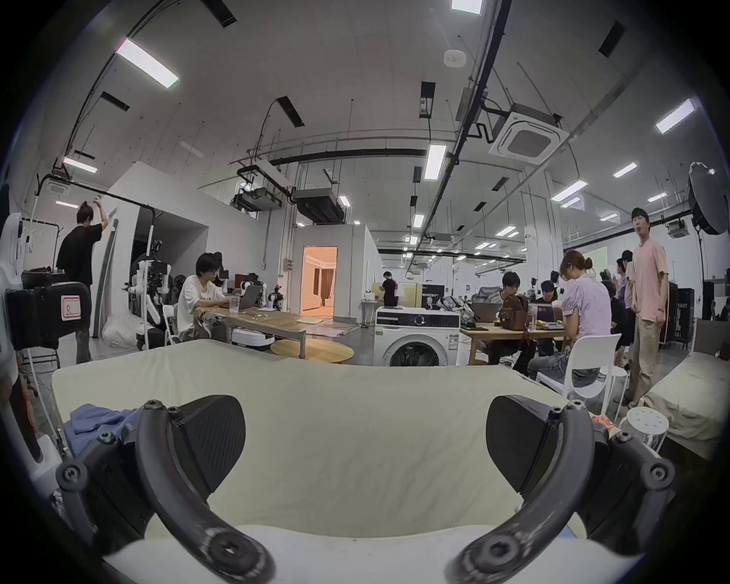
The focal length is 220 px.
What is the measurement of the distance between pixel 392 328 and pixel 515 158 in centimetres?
349.5

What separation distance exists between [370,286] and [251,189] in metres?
4.855

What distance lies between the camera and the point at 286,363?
3.493 ft

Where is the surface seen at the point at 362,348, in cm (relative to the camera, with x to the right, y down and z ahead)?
(-4.3, 102.3, 389.6)

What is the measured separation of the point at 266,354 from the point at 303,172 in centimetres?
669.4

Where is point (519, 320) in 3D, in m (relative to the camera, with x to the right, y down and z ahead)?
(1.110, 0.202, 1.284)

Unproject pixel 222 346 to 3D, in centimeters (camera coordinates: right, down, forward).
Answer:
(-90.7, 34.4, 115.8)

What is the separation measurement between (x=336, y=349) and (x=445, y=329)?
109.9 centimetres

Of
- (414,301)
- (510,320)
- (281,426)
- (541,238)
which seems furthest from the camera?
(414,301)

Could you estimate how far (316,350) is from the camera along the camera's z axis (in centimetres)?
191.3

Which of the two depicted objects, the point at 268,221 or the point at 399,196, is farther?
the point at 399,196

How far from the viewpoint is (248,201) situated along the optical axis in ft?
17.025

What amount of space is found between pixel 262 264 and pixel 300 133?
13.033 ft

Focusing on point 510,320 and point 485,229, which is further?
point 485,229

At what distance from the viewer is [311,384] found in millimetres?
830

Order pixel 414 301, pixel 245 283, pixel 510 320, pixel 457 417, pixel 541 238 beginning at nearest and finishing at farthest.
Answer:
1. pixel 457 417
2. pixel 510 320
3. pixel 245 283
4. pixel 541 238
5. pixel 414 301

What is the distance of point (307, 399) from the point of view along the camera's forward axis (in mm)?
681

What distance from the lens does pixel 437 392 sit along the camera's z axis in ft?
2.561

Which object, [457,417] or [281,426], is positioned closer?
[281,426]

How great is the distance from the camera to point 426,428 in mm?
530

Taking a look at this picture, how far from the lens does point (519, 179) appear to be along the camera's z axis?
209.11 inches

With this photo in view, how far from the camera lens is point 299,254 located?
21.699ft

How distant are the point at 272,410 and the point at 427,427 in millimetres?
471
